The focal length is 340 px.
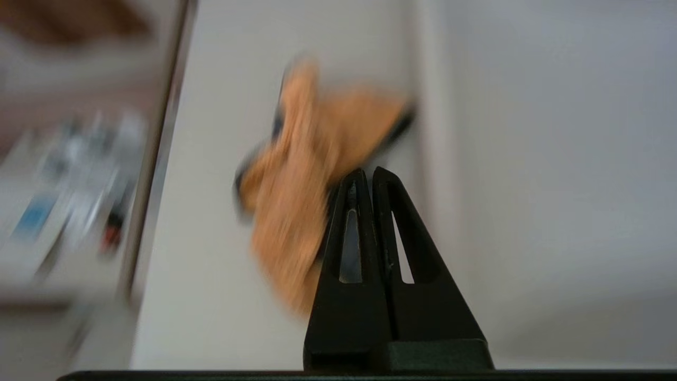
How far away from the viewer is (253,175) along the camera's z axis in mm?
249

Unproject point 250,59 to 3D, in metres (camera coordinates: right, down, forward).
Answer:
(-0.089, -0.136, 0.343)

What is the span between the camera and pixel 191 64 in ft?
1.174

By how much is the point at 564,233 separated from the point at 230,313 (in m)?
0.253

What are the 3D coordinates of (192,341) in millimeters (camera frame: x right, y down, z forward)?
(-108, 108, 252)

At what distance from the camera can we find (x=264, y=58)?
0.339 metres

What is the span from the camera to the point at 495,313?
244mm

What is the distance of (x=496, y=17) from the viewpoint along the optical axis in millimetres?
322

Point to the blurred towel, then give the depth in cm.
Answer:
[307,185], 21.1 cm

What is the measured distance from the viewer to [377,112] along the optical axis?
26.4 centimetres

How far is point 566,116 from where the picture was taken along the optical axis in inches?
11.31

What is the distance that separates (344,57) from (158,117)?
0.706 ft

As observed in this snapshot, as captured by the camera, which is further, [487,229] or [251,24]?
[251,24]

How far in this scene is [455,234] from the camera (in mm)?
256

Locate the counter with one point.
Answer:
(212, 264)

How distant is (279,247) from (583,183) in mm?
235

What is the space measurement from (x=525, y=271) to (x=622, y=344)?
69 mm

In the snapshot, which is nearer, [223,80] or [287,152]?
[287,152]
